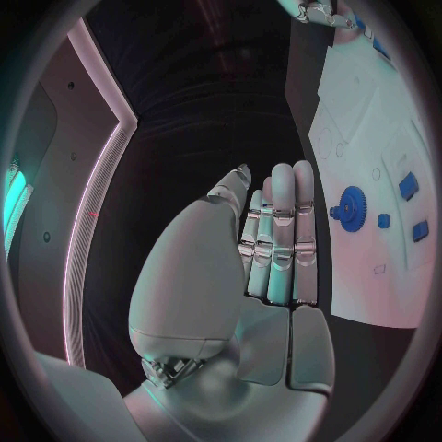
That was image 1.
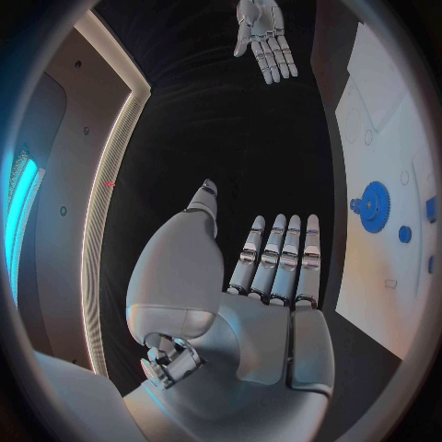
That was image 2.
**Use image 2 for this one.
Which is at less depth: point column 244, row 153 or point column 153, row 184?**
Point column 244, row 153

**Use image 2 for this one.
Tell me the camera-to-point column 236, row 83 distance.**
74.6 cm

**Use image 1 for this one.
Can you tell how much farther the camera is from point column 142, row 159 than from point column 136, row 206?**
14.4 cm

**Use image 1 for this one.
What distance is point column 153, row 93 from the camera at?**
110.5 cm

